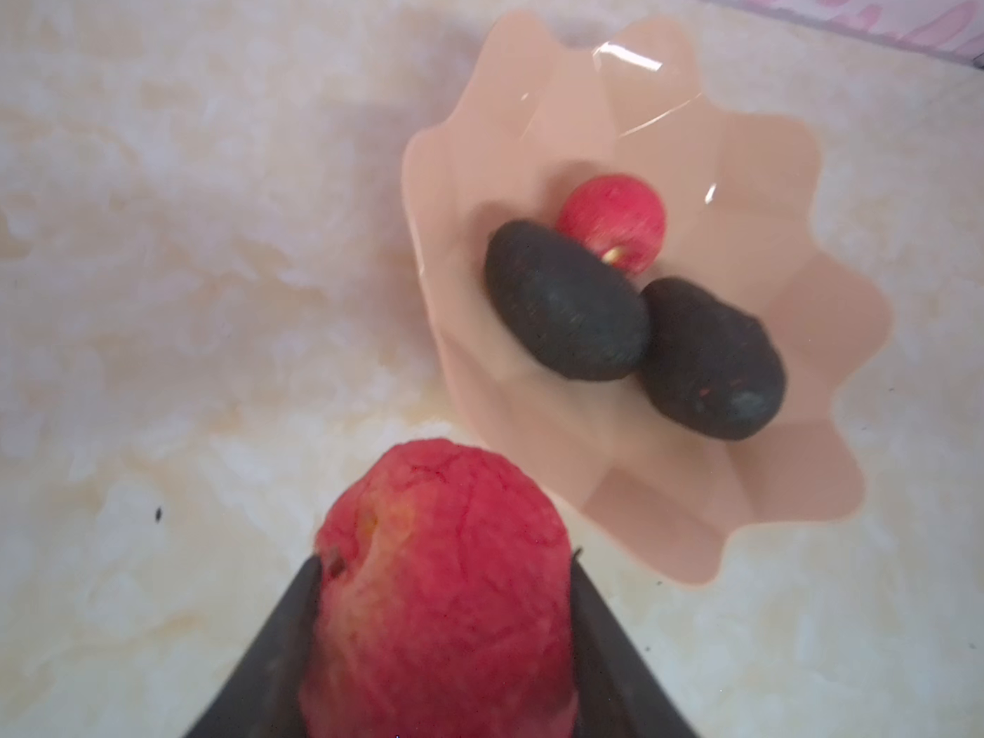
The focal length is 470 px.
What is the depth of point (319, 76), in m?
0.262
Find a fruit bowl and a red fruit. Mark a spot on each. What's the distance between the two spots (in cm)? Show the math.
Fruit bowl: pixel (561, 116), depth ~ 26.1 cm
Red fruit: pixel (444, 634), depth ~ 6.7 cm
Difference across the image ~ 16.1 cm
Depth difference = 26.1 - 6.7 = 19.4 cm
Total distance = sqrt(difference across the image**2 + depth difference**2) = sqrt(16.1**2 + 19.4**2) = 25.2 cm
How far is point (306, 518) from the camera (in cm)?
20.2
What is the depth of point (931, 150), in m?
0.419
